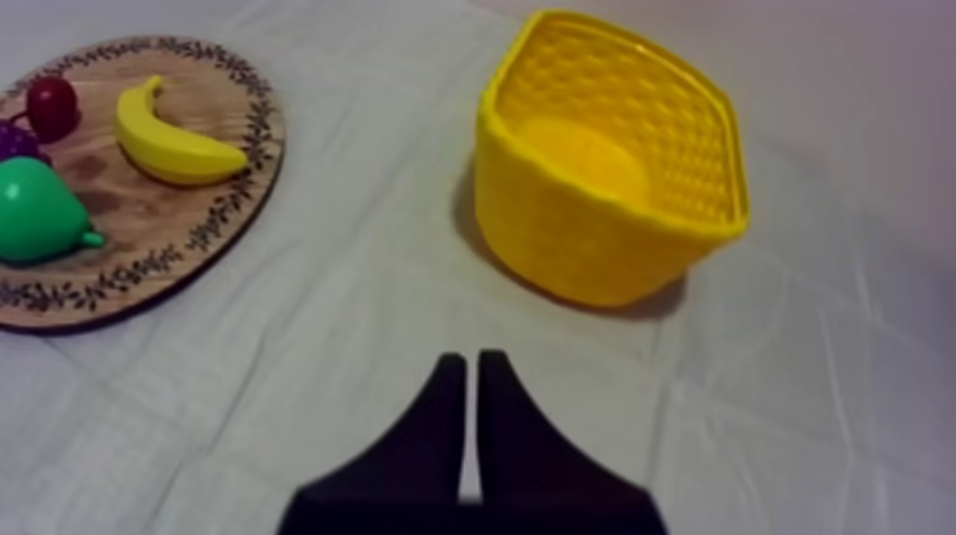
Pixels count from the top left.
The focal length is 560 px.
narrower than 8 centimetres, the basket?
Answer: No.
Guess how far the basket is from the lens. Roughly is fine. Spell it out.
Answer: Thirty-one centimetres.
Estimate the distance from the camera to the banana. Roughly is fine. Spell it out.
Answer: Thirty-one centimetres.
